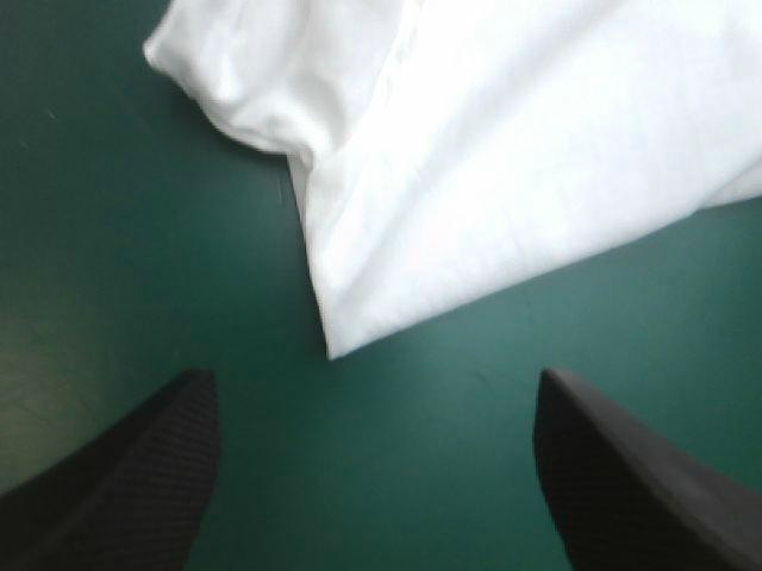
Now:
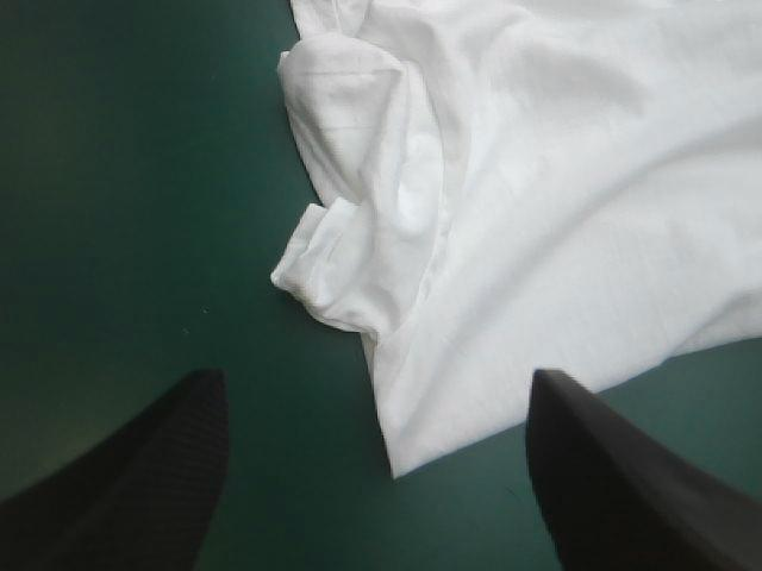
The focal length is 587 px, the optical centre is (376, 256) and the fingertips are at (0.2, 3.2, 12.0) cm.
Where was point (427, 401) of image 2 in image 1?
[381, 255]
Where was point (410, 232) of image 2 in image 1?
out of view
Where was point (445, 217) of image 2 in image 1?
out of view
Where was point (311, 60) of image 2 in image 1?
out of view
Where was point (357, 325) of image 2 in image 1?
[283, 140]
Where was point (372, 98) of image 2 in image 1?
out of view
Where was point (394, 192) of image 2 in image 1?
out of view
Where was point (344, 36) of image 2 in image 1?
out of view
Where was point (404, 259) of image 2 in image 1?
[356, 30]
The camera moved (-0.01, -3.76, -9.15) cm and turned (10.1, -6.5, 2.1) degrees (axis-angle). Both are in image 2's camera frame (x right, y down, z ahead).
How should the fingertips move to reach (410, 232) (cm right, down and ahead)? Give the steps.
Same point in image 1: out of view, so can't triangulate
Depth by eye ≈ 29.0 cm
Right of the camera = (x - centre x) · depth / focal length = (410 - 376) · 29.0 / 587 = 1.7 cm
Down from the camera = (y - centre y) · depth / focal length = (232 - 256) · 29.0 / 587 = -1.2 cm
Offset = (right, down, depth) - fingertips = (1.7, -1.2, 29.0) - (0.2, 3.2, 12.0) = (1.5, -4.4, 17.0) cm
If I closed now, would that point be between the fingertips? no
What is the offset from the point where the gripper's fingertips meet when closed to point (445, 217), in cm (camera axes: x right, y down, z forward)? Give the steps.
Same point in image 1: out of view, so can't triangulate
Depth by eye ≈ 30.6 cm
Right of the camera = (x - centre x) · depth / focal length = (445 - 376) · 30.6 / 587 = 3.6 cm
Down from the camera = (y - centre y) · depth / focal length = (217 - 256) · 30.6 / 587 = -2.0 cm
Offset = (right, down, depth) - fingertips = (3.6, -2.0, 30.6) - (0.2, 3.2, 12.0) = (3.4, -5.2, 18.6) cm
If I closed now, would that point be between the fingertips? no
